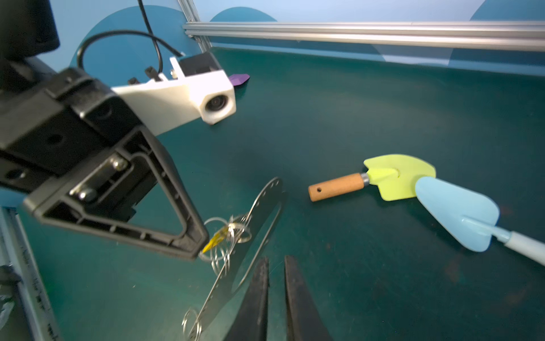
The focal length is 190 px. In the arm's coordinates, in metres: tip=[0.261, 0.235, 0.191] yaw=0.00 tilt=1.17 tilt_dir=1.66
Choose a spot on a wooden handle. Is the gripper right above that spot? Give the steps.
Wooden handle: pixel (343, 185)
Spot straight below the gripper: (304, 300)
Error right in the image ~ 0.072 m
Error up in the image ~ 0.127 m
Image right, in the arm's axes = (cos(yaw), sin(yaw)) = (cos(0.00), sin(0.00)) = (1.000, 0.000)
Image up, in the arm's axes = (-sin(yaw), cos(yaw)) = (0.000, 1.000)
Move = error right * image right + error up * image up = 0.072 * (1.000, 0.000) + 0.127 * (0.000, 1.000) = (0.072, 0.127) m
New position = tip + move = (0.261, 0.235) + (0.072, 0.127) = (0.333, 0.362) m
Distance to move = sqrt(0.072**2 + 0.127**2) = 0.146 m
Lined up (within 0.02 m)? 0.146 >= 0.02, so no
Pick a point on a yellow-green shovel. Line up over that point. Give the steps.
Yellow-green shovel: pixel (396, 171)
Spot straight below the gripper: (304, 300)
Error right in the image ~ 0.151 m
Error up in the image ~ 0.142 m
Image right, in the arm's axes = (cos(yaw), sin(yaw)) = (cos(0.00), sin(0.00)) = (1.000, 0.000)
Image up, in the arm's axes = (-sin(yaw), cos(yaw)) = (0.000, 1.000)
Move = error right * image right + error up * image up = 0.151 * (1.000, 0.000) + 0.142 * (0.000, 1.000) = (0.151, 0.142) m
New position = tip + move = (0.261, 0.235) + (0.151, 0.142) = (0.412, 0.377) m
Distance to move = sqrt(0.151**2 + 0.142**2) = 0.207 m
Lined up to begin with (within 0.02 m)? 0.207 >= 0.02, so no
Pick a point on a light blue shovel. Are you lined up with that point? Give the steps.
Light blue shovel: pixel (466, 212)
Spot straight below the gripper: (304, 300)
Error right in the image ~ 0.209 m
Error up in the image ~ 0.078 m
Image right, in the arm's axes = (cos(yaw), sin(yaw)) = (cos(0.00), sin(0.00)) = (1.000, 0.000)
Image up, in the arm's axes = (-sin(yaw), cos(yaw)) = (0.000, 1.000)
Move = error right * image right + error up * image up = 0.209 * (1.000, 0.000) + 0.078 * (0.000, 1.000) = (0.209, 0.078) m
New position = tip + move = (0.261, 0.235) + (0.209, 0.078) = (0.470, 0.313) m
Distance to move = sqrt(0.209**2 + 0.078**2) = 0.223 m
Lined up (within 0.02 m)? 0.223 >= 0.02, so no
